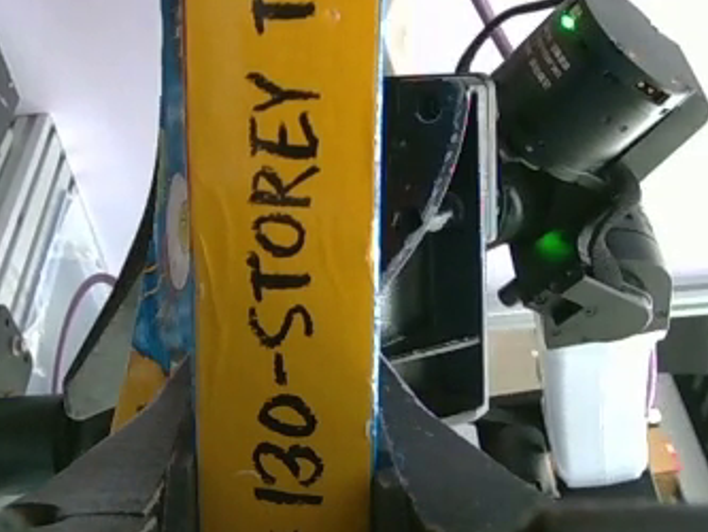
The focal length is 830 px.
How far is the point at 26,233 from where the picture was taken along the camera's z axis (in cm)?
64.9

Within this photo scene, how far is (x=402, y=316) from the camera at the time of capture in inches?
9.70

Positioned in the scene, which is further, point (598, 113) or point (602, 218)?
point (602, 218)

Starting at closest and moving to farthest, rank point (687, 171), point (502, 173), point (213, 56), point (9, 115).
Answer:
1. point (213, 56)
2. point (502, 173)
3. point (9, 115)
4. point (687, 171)

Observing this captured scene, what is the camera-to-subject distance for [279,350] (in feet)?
0.285

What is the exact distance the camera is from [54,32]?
0.648 meters

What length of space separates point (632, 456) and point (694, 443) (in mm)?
3627

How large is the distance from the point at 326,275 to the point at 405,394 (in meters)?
0.032

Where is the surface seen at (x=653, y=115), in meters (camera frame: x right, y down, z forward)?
(0.108, -0.055, 0.304)

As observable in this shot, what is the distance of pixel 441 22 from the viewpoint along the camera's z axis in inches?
26.59

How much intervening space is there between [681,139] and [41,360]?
20.45 inches

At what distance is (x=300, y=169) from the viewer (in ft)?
0.272

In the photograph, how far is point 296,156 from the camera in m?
0.083

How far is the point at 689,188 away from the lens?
833mm

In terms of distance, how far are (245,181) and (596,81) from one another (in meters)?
0.238

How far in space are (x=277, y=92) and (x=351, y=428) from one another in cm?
3.6

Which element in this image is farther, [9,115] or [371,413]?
[9,115]

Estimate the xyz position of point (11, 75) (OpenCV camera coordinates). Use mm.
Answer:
(-274, -152, 643)

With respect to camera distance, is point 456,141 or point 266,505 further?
point 456,141

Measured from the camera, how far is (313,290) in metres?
0.086

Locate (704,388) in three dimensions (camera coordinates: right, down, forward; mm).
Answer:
(1537, 536, 3733)

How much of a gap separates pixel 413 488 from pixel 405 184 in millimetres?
161

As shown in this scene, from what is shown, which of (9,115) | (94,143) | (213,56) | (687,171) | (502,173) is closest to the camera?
(213,56)
